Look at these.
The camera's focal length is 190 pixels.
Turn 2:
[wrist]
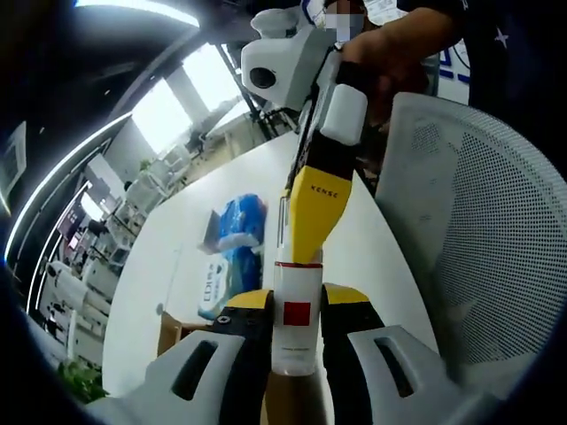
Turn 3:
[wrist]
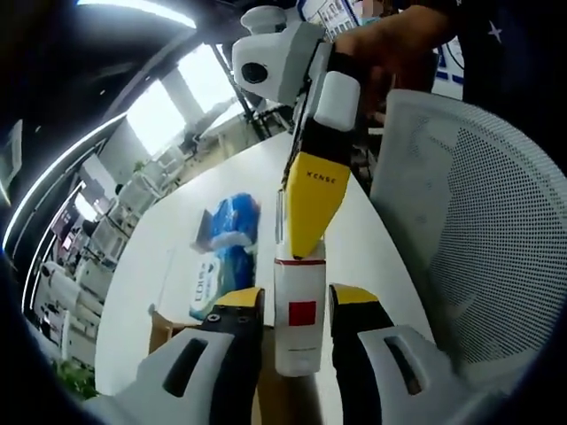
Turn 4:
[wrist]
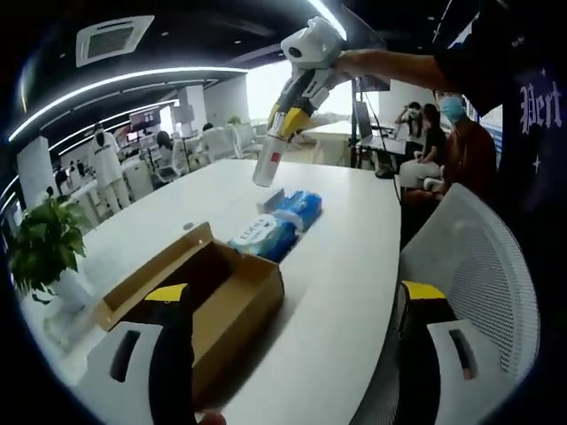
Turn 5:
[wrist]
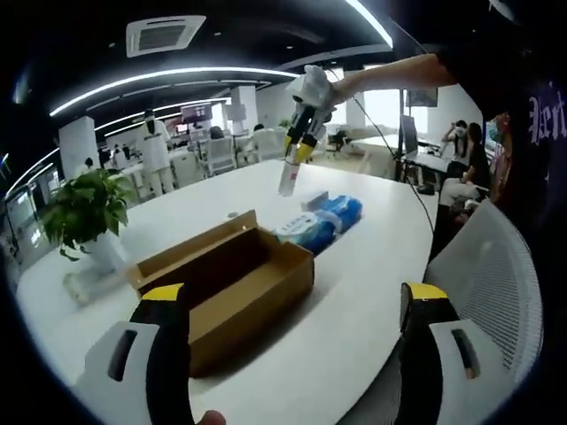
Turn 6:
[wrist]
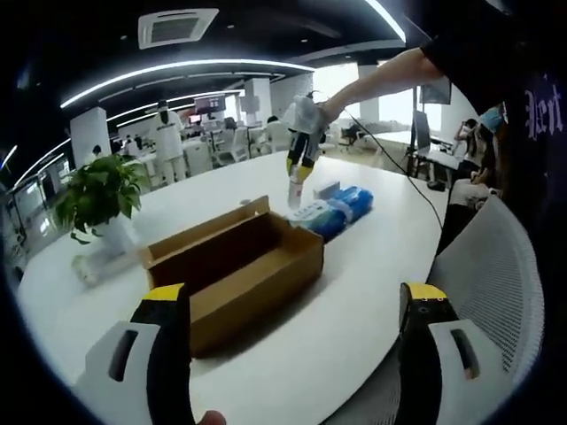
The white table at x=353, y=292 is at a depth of 30.5cm.
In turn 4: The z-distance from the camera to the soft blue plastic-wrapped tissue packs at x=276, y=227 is 40.4cm.
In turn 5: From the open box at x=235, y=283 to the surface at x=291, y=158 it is 29.1cm.
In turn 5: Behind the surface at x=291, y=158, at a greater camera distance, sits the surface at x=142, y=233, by 14.8cm.
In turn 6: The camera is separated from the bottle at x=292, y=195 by 48.5cm.
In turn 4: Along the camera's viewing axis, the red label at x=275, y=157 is 27.6cm out.
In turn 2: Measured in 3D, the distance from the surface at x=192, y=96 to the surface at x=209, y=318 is 529.6cm.
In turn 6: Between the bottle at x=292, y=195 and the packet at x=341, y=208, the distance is 13.1cm.
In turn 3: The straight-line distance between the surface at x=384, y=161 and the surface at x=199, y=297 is 38.7cm.
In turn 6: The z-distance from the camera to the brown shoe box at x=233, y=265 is 37.2cm.
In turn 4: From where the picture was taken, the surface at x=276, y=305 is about 28.7cm away.
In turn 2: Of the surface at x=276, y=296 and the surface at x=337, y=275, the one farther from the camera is the surface at x=337, y=275.
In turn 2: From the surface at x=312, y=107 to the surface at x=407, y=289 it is 25.8cm.
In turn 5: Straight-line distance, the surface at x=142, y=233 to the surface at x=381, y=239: 81.7cm.
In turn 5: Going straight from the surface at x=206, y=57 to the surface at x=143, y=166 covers 298.6cm.
